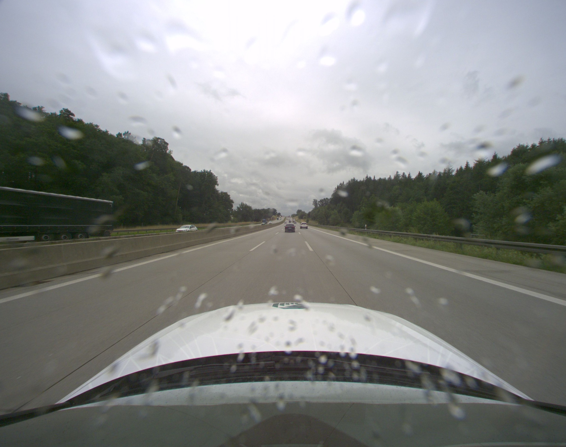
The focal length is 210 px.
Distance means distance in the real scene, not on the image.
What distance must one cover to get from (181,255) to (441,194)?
8483 cm

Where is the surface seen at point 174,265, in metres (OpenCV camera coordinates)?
(-4.28, 1.61, 8.07)

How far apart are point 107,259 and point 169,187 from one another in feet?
267

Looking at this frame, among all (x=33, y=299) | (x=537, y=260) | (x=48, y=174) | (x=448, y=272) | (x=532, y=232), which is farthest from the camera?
(x=48, y=174)

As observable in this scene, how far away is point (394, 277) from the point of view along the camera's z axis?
19.2 ft

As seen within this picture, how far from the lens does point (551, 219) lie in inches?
879

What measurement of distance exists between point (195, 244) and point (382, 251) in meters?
12.8

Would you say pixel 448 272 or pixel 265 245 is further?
pixel 265 245

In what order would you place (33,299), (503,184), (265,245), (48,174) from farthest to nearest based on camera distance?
(48,174) > (503,184) > (265,245) > (33,299)

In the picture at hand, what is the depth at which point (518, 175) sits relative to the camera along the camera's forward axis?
26.6 metres

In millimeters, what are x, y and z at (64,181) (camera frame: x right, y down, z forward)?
(-49340, -8881, 47041)

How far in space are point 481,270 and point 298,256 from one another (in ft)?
21.2

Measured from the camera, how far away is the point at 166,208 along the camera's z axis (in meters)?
78.2

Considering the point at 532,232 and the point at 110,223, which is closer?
the point at 110,223

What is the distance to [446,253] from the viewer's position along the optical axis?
10.2m

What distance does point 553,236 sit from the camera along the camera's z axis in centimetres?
2068

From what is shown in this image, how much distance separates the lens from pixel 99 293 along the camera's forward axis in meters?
4.75

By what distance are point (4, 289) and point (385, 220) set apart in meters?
57.0

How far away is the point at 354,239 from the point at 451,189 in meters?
68.7

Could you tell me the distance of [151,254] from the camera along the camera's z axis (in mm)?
11001

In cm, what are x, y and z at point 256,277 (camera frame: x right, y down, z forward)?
(-87, 156, 606)

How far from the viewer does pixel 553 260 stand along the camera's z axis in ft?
23.4

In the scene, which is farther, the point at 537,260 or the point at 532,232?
the point at 532,232
